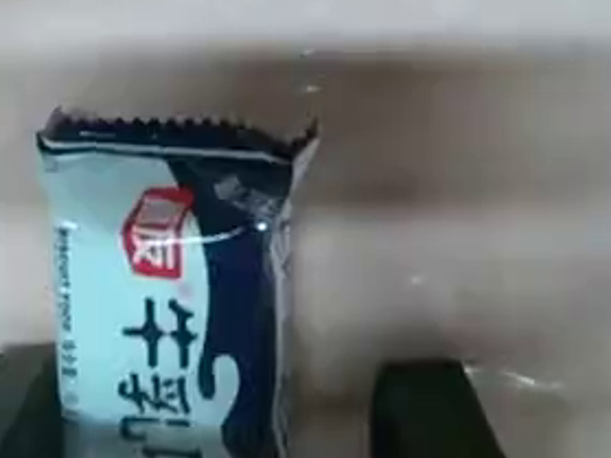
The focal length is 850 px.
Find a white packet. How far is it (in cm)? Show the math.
Position in the image: (176, 331)
Edge pixels: (57, 368), (282, 377)
Apparent size = sqrt((282 - 57)^2 + (377 - 368)^2) = 225 px
Physical size ≈ 3.9 cm
Depth = focal length * physical size / apparent size = 850 * 3.9 / 225 = 14.7 cm
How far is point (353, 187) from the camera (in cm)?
15.7
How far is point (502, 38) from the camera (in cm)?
15.1
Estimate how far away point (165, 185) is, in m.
0.14
